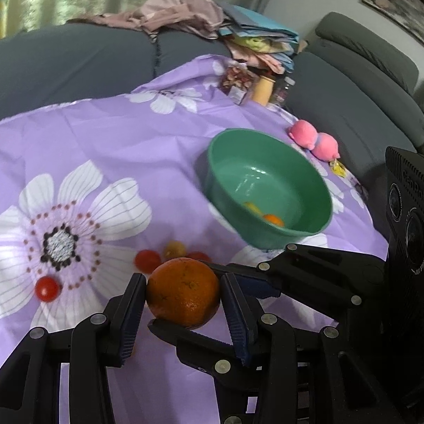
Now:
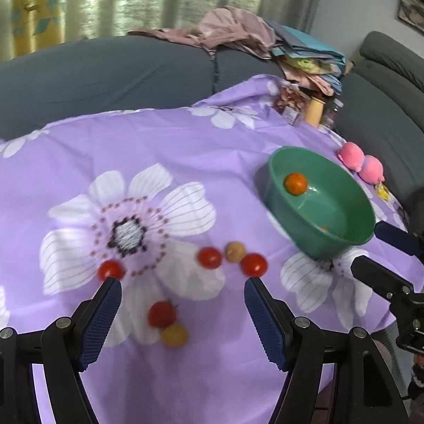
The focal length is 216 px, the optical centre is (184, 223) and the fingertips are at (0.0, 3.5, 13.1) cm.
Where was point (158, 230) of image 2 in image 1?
[90, 237]
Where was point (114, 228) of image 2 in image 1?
[45, 240]
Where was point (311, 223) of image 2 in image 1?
[255, 214]
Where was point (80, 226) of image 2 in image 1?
[13, 242]
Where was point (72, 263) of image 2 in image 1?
[10, 283]
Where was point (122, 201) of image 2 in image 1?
[50, 209]
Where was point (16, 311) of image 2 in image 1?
out of view
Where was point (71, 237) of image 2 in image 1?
[5, 256]
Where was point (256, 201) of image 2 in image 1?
[195, 192]
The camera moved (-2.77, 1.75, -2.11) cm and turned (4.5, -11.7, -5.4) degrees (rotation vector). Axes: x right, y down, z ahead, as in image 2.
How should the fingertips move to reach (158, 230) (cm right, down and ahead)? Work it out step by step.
In image 1: (90, 237)
Lens distortion: too large to triangulate
Depth ≈ 26.6 cm
Right of the camera = (x - centre x) · depth / focal length = (158 - 184) · 26.6 / 216 = -3.2 cm
Down from the camera = (y - centre y) · depth / focal length = (230 - 223) · 26.6 / 216 = 0.9 cm
Offset = (right, down, depth) - fingertips = (-3.2, 0.9, 26.6) - (0.0, 3.5, 13.1) = (-3.2, -2.6, 13.5) cm
Between the fingers? no
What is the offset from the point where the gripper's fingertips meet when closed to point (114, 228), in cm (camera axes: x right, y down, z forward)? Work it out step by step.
In image 1: (45, 240)
Lens distortion: significant, but it mostly cancels in the depth
Without the rotation = (45, 240) rotated by (-4.5, 11.7, 5.4) degrees = (99, 245)
Parallax in y = 245 - 228 = 17 px
Pixels from centre = 245 - 223 = 22 px
Depth = (focal length · move down - pixels from centre · move ahead) / parallax = (216 · 1.75 - 22 · (-2.11)) / 17 = (378 - (-46.42)) / 17 = 424.42 / 17 = 25.0 cm
Right of the camera ≈ -8.4 cm
Down from the camera ≈ 0.6 cm
Offset = (right, down, depth) - fingertips = (-8.4, 0.6, 25.0) - (0.0, 3.5, 13.1) = (-8.4, -2.9, 11.9) cm
Between the fingers? no
